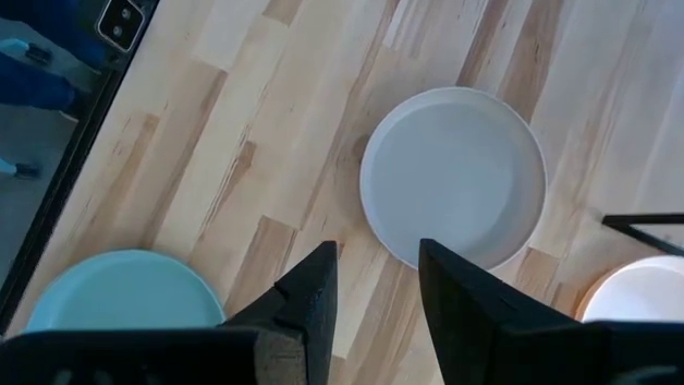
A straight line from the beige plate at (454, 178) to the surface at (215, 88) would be 262 millimetres long.
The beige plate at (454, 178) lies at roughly 365 millimetres from the camera.
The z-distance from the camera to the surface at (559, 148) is 370 millimetres.
